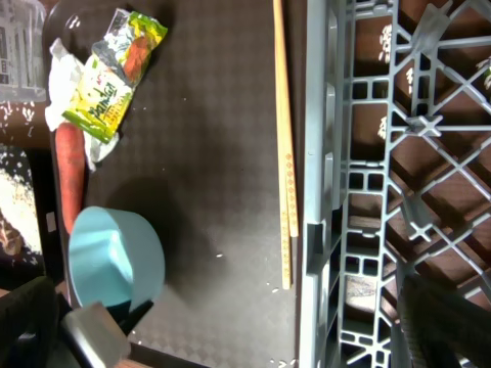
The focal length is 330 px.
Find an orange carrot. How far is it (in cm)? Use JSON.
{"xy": [71, 157], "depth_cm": 35.7}
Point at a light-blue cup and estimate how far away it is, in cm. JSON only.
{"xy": [116, 260], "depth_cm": 35.9}
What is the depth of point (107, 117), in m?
0.342
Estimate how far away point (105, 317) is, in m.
0.212
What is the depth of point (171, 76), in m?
0.317
